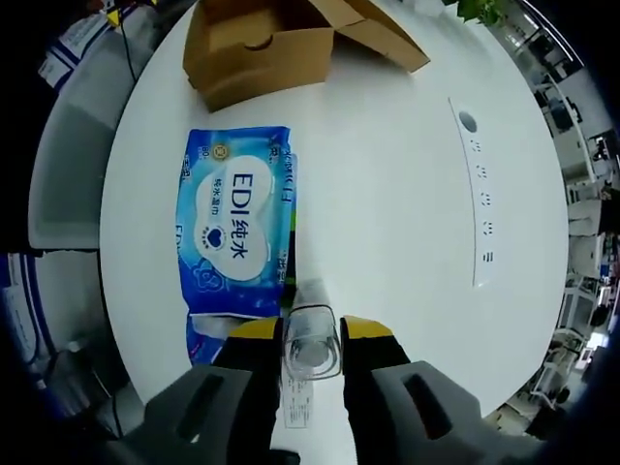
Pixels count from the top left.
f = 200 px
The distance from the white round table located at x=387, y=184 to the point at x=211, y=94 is 23 cm.
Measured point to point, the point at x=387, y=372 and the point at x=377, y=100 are 28 cm apart.
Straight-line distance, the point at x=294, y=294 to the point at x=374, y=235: 10 cm.
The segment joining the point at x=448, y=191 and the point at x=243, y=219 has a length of 24 cm.
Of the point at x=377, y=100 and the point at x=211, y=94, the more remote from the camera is the point at x=377, y=100.
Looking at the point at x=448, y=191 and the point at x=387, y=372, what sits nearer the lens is the point at x=387, y=372.
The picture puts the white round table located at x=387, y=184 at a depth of 21 cm.
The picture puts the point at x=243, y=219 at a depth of 17 cm.
